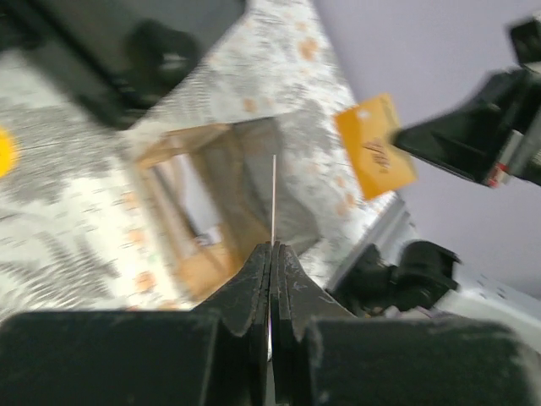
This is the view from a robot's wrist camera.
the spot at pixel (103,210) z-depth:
32.5 centimetres
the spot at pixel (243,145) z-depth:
47.2 centimetres
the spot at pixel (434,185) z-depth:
76.7 centimetres
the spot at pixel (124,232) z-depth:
33.3 centimetres
